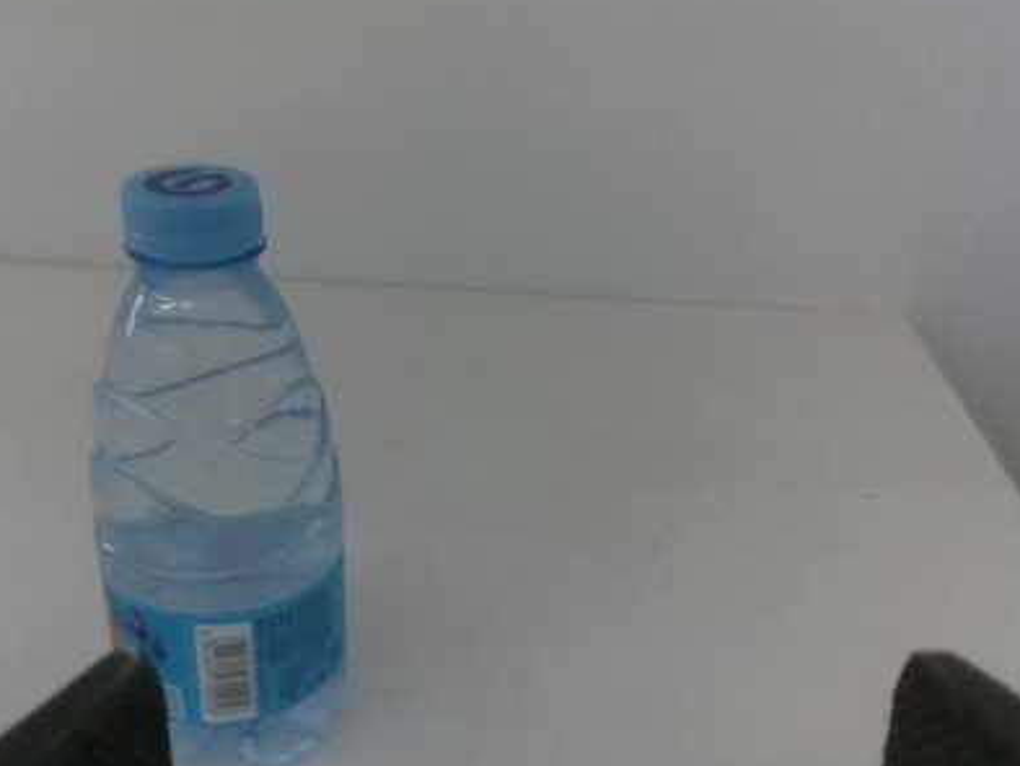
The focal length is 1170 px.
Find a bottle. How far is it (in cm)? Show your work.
Location: (216, 464)
Opposite edges: (91, 481), (335, 456)
Apparent size = √((335 - 91)² + (481 - 456)²) = 245 px
Real size ≈ 6.3 cm
Depth = focal length × real size / apparent size = 1170 × 6.3 / 245 = 30.1 cm
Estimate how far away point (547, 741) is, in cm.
35.8
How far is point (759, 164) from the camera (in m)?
0.609
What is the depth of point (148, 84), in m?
0.605
